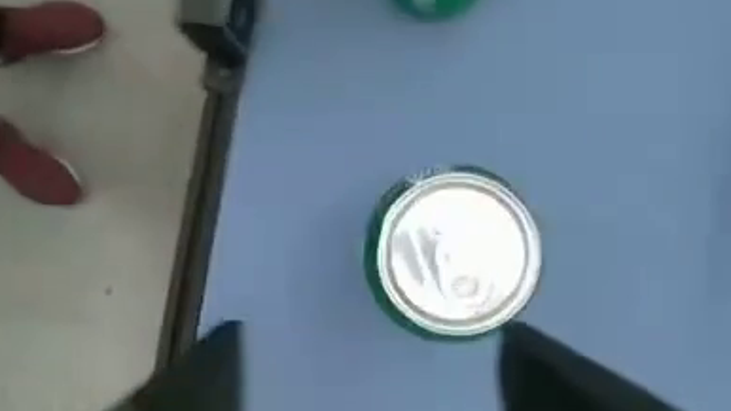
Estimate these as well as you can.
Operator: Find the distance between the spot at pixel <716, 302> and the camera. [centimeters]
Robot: About 31.3cm
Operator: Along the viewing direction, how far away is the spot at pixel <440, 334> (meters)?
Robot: About 0.198m
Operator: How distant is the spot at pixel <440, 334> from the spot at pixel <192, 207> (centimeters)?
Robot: About 18.1cm
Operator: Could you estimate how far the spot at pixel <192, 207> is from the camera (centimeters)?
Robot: About 32.9cm
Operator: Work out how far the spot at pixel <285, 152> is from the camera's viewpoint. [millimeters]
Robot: About 329mm
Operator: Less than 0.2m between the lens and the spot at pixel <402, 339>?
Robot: Nope
